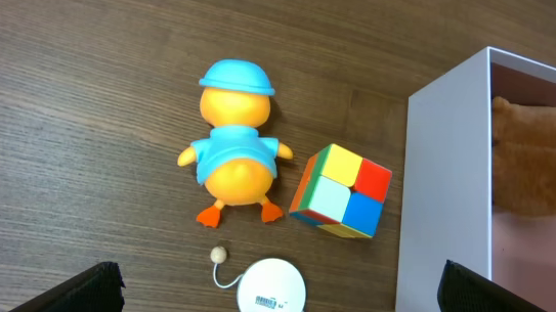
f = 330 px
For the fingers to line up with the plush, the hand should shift 20.8 cm to the right.
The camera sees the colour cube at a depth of 22.1 cm.
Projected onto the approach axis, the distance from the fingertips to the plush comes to 16.5 cm.
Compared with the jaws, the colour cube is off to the right.
